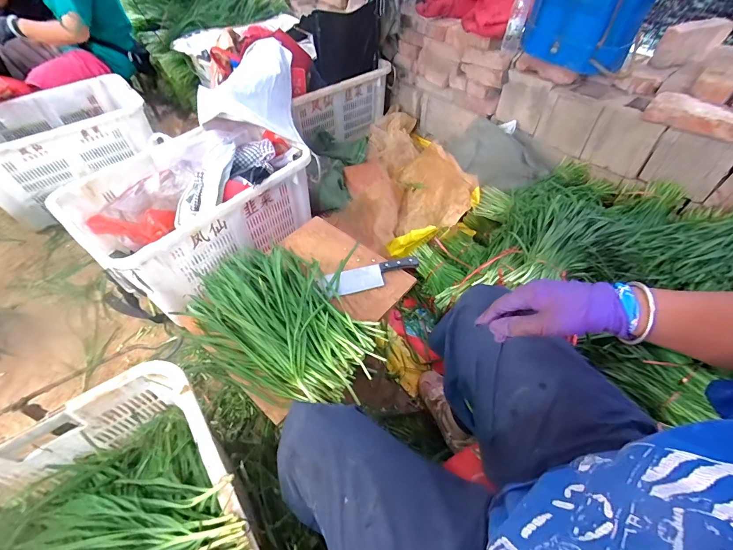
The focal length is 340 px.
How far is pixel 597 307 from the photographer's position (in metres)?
0.35

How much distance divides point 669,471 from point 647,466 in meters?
0.02

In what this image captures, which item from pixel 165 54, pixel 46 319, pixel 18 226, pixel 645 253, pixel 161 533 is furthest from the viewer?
pixel 165 54

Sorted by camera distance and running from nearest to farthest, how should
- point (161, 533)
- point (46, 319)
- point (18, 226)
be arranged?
1. point (161, 533)
2. point (46, 319)
3. point (18, 226)

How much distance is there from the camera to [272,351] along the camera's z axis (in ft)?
2.24

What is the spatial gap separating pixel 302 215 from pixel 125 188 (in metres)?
0.59

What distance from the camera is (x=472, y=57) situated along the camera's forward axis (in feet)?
4.78

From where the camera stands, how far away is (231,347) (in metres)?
0.73

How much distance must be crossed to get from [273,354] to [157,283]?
461 mm

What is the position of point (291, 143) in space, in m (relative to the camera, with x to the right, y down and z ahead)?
(-0.253, -0.444, 1.152)

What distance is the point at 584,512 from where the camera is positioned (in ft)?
0.91

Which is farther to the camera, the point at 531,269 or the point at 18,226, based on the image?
the point at 18,226

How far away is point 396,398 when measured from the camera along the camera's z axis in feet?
3.06

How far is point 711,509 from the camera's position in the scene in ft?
0.65

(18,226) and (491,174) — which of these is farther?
(18,226)

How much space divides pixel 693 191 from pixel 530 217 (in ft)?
1.93

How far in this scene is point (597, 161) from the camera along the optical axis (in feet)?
4.09

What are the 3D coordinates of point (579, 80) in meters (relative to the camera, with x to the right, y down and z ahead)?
(0.760, -0.693, 1.217)

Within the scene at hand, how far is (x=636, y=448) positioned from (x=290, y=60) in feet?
5.22

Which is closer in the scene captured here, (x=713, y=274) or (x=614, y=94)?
(x=713, y=274)

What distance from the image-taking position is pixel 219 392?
95.2 centimetres

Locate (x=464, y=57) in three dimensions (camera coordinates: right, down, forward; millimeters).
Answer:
(431, -957, 1498)

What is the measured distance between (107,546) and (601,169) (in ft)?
5.43
